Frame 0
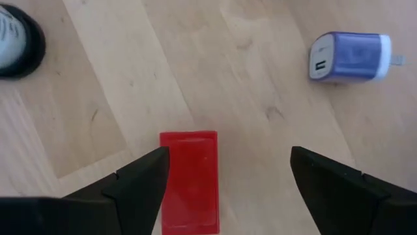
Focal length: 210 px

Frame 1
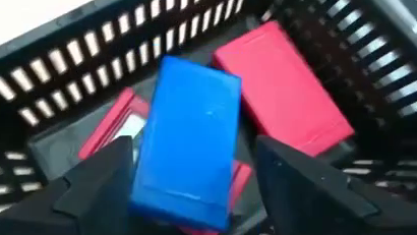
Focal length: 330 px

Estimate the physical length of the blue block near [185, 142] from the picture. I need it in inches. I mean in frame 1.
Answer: 2.1
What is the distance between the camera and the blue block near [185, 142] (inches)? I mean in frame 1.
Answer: 4.3
